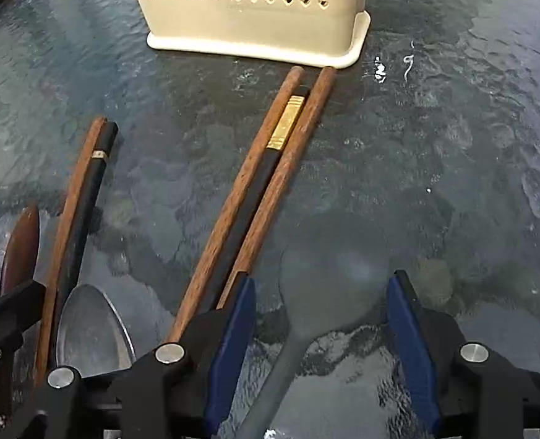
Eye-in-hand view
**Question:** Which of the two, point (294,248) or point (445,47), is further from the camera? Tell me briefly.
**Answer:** Point (445,47) is farther.

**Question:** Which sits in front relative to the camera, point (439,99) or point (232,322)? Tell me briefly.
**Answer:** That's point (232,322).

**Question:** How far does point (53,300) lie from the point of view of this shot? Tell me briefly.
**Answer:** Approximately 5.3 inches.

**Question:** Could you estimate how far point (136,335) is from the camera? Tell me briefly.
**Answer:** It's roughly 5.2 inches from the lens.

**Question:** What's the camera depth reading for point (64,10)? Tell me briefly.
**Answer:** 11.0 inches from the camera.

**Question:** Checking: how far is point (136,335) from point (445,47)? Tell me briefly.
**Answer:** Roughly 8.6 inches in a straight line.

